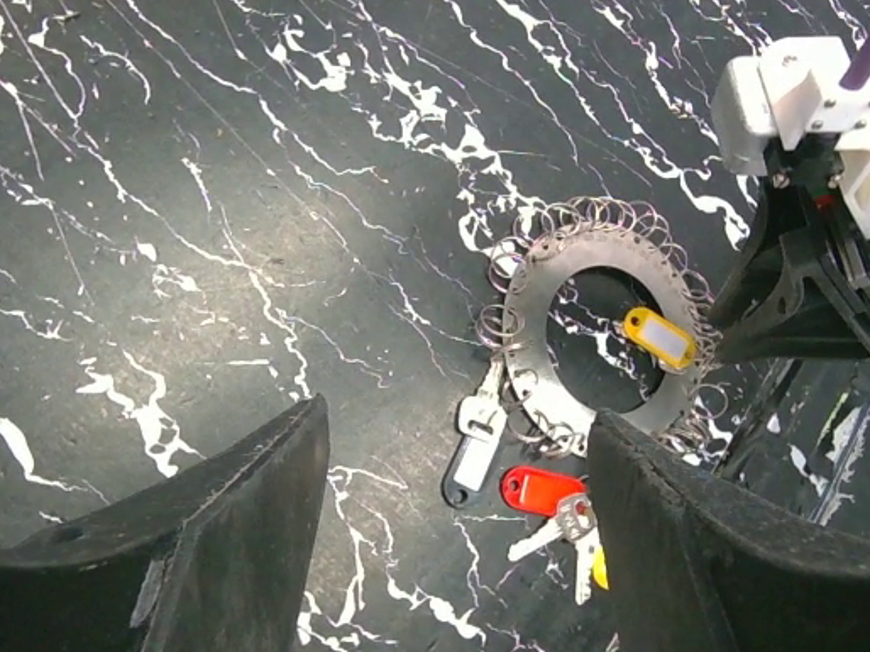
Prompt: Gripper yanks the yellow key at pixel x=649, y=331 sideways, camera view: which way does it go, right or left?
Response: left

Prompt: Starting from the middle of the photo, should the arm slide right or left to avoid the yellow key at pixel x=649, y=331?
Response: left

